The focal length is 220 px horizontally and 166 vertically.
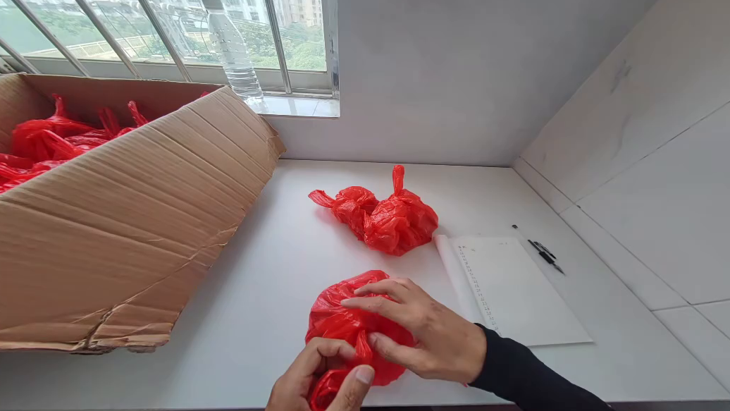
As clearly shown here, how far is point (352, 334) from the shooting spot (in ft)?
0.798

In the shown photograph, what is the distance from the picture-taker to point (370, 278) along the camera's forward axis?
1.128ft

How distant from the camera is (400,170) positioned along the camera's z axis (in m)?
0.417

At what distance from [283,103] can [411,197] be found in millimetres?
532

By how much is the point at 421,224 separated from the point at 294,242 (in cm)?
31.8

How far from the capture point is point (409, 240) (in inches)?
15.08

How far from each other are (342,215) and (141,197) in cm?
26.3

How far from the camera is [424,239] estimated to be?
0.415 m

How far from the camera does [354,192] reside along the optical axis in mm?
443

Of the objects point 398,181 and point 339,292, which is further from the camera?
point 398,181

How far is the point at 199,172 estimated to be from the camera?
32.2cm

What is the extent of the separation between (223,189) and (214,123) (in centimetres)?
15.4

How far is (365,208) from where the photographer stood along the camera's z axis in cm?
42.5

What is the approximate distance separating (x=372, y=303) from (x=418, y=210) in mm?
214

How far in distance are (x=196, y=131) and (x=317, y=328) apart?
409mm

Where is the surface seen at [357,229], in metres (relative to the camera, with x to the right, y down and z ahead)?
(-0.013, 0.054, 0.391)

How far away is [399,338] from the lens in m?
0.262

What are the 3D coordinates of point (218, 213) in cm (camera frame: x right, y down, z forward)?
(-21.9, 1.5, 33.3)

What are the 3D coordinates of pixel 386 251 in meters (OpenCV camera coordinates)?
(0.036, 0.100, 0.369)
